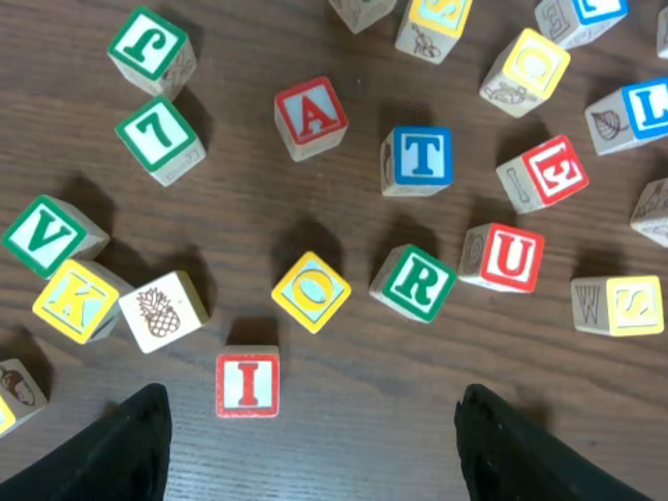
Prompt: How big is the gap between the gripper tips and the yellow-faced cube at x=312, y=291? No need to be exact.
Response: 5 inches.

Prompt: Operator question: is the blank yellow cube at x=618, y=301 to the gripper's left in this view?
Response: No.

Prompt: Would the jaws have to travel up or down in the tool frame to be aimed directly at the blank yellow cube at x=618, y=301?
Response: Down.

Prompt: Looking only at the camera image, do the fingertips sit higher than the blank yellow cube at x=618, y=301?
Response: No.

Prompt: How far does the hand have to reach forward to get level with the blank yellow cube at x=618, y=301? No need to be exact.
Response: 5 inches.

